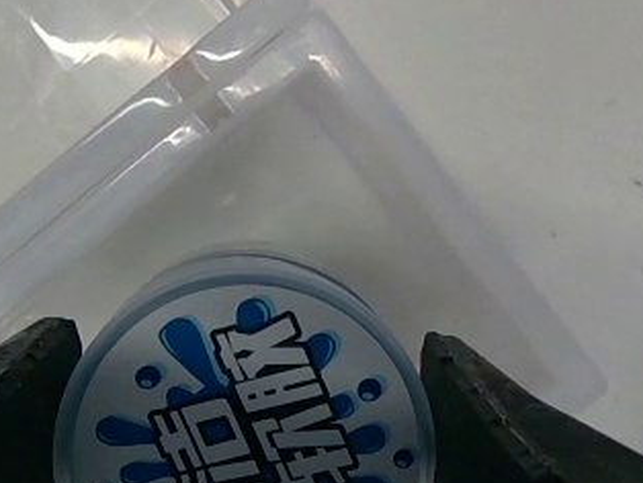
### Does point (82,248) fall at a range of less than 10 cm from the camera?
Nope.

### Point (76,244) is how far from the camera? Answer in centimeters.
18.7 cm.

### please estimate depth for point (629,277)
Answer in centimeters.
28.1 cm.

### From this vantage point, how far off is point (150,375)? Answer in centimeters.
12.8 cm.

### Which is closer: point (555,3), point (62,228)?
Point (62,228).

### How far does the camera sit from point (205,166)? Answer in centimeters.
26.5 cm.

